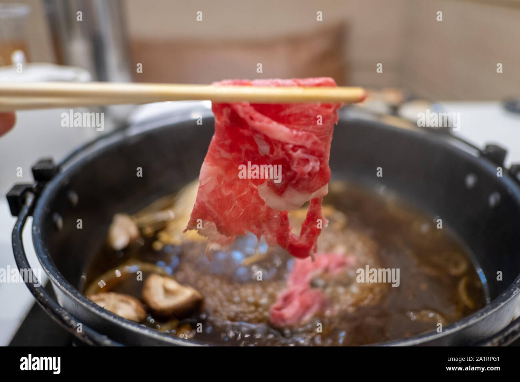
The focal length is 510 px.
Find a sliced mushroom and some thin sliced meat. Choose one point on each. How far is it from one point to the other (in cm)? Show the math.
Sliced mushroom: at (169, 297), depth ≈ 35.0 cm
Thin sliced meat: at (277, 150), depth ≈ 29.0 cm
Gap across the image ≈ 12.1 cm
Depth gap = 35.0 − 29.0 = 6.0 cm
Total distance = √(gap across the image² + depth gap²) = √(12.1² + 6.0²) = 13.5 cm
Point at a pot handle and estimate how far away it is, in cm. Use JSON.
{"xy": [43, 293], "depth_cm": 27.2}
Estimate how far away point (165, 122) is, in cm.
48.4
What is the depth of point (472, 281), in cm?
38.2
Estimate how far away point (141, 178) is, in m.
0.47
